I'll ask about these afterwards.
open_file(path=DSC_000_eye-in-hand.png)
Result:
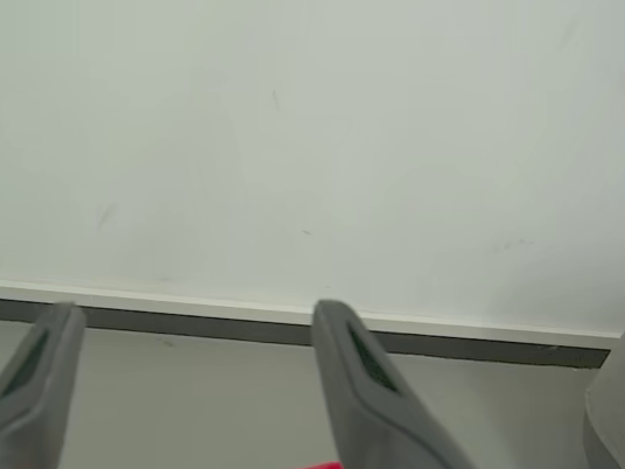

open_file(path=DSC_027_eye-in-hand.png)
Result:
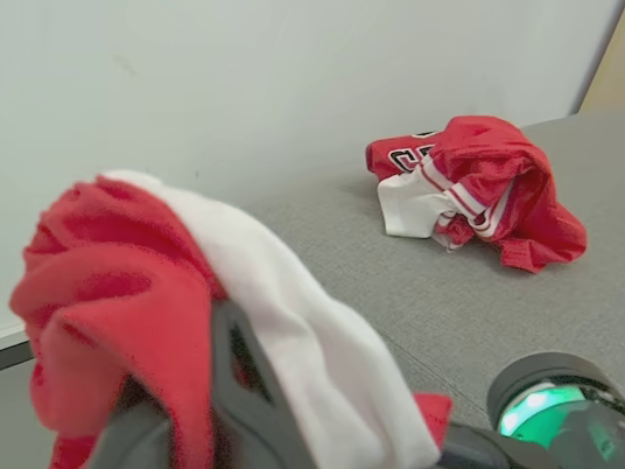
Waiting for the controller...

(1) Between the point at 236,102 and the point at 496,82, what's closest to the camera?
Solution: The point at 236,102 is the nearer one.
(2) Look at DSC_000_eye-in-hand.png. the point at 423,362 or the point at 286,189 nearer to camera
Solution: Looks like the point at 286,189.
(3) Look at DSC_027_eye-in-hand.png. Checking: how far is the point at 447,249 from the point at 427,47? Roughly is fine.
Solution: Somewhere around 64 cm.
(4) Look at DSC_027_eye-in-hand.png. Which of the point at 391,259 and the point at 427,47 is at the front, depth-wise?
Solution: The point at 391,259, I think.
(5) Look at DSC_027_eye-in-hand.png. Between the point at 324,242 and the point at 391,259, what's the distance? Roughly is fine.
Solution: Around 7 cm, point to point.
